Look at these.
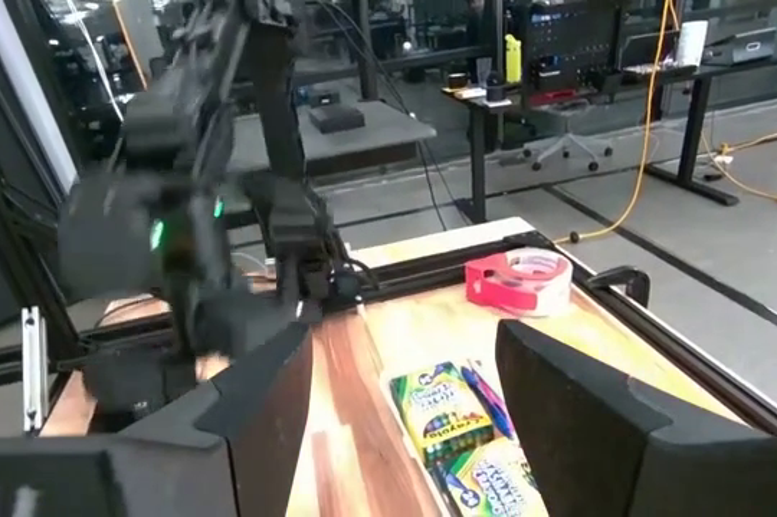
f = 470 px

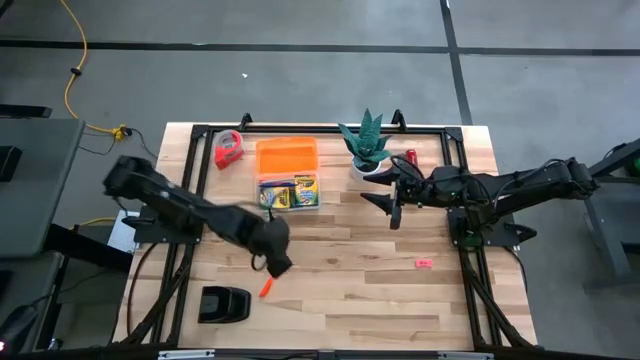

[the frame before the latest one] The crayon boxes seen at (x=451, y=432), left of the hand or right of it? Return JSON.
{"result": "right"}
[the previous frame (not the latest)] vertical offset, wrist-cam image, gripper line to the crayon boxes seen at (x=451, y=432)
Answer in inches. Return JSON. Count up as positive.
{"up_in": -9.9}
